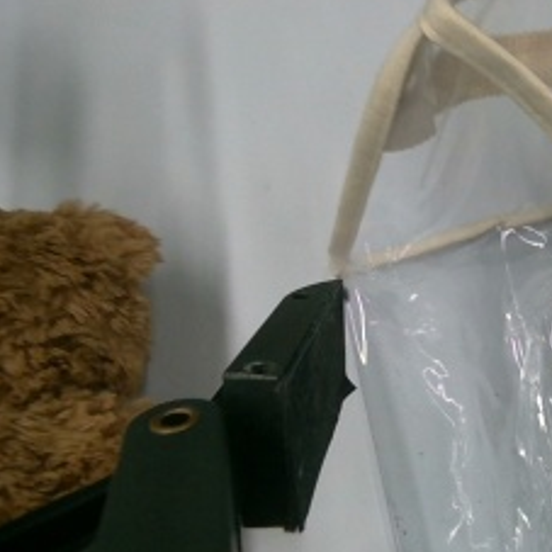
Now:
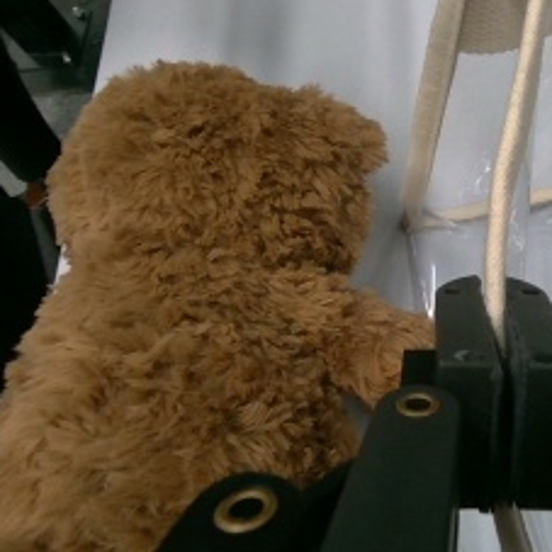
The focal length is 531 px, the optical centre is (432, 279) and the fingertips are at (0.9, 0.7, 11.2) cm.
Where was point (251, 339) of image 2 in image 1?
out of view
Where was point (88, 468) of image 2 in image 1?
out of view
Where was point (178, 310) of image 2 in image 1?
out of view
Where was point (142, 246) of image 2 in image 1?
out of view
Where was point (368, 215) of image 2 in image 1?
[139, 323]
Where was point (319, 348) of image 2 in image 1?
[81, 477]
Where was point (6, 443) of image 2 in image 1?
out of view
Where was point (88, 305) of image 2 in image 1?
out of view
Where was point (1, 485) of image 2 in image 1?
out of view
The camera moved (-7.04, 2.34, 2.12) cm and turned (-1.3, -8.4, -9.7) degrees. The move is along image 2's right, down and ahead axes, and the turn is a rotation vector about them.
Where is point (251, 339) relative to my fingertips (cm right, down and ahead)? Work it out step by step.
Match in image 1: out of view, so can't triangulate
Depth by eye ≈ 17.9 cm
Right of the camera = (x - centre x) × depth / focal length = (251 - 432) × 17.9 / 531 = -6.1 cm
Down from the camera = (y - centre y) × depth / focal length = (339 - 279) × 17.9 / 531 = 2.0 cm
From the fingertips = (right, down, depth) - fingertips = (-6.1, 2.0, 17.9) - (0.9, 0.7, 11.2) = (-7.0, 1.3, 6.7) cm
Between the fingers? no
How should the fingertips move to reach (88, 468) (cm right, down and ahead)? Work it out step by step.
Match in image 1: out of view, so can't triangulate
Depth by eye ≈ 14.9 cm
Right of the camera ≈ -9.8 cm
Down from the camera ≈ 5.4 cm
From the fingertips = (right, down, depth) - fingertips = (-9.8, 5.4, 14.9) - (0.9, 0.7, 11.2) = (-10.7, 4.7, 3.7) cm
Between the fingers? no
